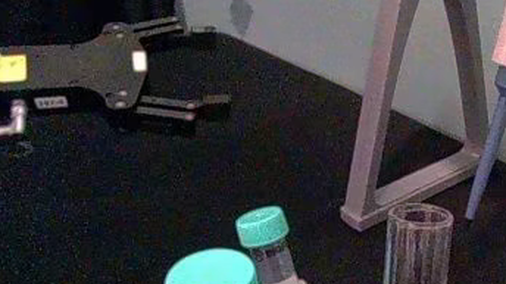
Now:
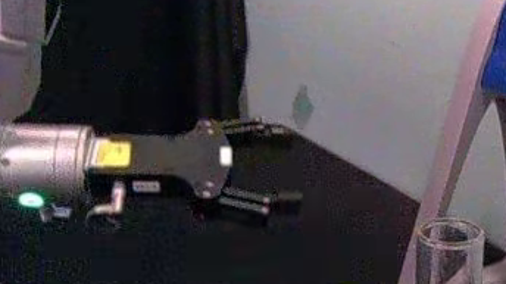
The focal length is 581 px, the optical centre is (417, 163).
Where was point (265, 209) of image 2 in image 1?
[190, 116]
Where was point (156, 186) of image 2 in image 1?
[63, 100]
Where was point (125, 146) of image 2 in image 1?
[20, 59]
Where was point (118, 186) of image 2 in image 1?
[17, 104]
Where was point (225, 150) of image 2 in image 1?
[138, 55]
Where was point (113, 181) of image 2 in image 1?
[11, 99]
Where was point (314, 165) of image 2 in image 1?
[257, 70]
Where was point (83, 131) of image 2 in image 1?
out of view
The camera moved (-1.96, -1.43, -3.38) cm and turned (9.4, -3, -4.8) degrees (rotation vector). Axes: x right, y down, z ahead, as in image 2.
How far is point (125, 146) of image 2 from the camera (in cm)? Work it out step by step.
Match in image 1: (20, 59)
Lens distortion: too large to triangulate
Estimated depth ≈ 43.1 cm
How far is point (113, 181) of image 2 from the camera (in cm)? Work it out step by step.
Match in image 1: (11, 99)
Lens distortion: too large to triangulate
Estimated depth ≈ 41.5 cm
